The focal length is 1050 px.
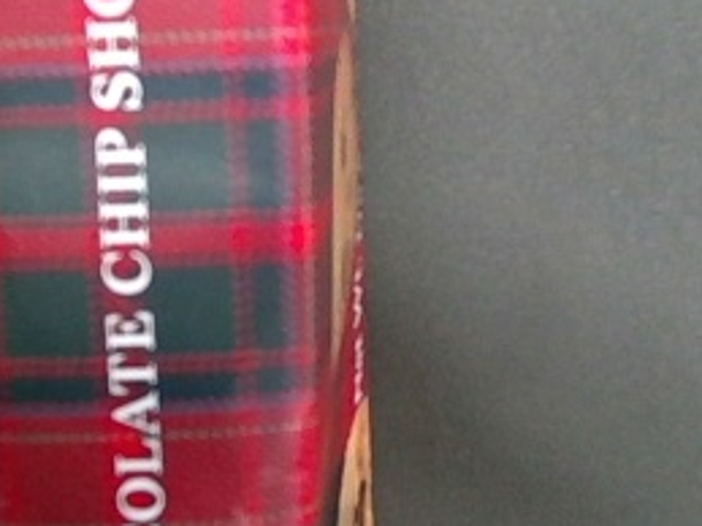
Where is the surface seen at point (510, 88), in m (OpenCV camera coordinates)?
(0.026, -0.028, 0.172)

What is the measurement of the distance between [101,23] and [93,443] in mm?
37

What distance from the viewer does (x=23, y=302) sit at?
91mm

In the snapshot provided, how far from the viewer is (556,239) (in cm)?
17.8

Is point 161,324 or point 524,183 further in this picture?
point 524,183

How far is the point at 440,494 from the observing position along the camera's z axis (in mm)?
187

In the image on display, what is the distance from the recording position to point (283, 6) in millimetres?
87

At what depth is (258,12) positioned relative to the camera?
0.086 meters

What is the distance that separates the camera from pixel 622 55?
0.171 meters

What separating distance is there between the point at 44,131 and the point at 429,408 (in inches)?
4.33

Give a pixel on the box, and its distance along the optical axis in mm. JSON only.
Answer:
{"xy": [120, 245], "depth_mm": 90}

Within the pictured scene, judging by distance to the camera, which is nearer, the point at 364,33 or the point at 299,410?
the point at 299,410

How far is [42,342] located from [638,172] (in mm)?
114

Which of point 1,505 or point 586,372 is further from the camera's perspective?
point 586,372

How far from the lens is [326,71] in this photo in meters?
0.104

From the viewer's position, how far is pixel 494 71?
0.171m

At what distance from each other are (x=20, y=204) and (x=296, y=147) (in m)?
0.024

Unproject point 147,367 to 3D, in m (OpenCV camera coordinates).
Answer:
(-0.018, 0.009, 0.092)
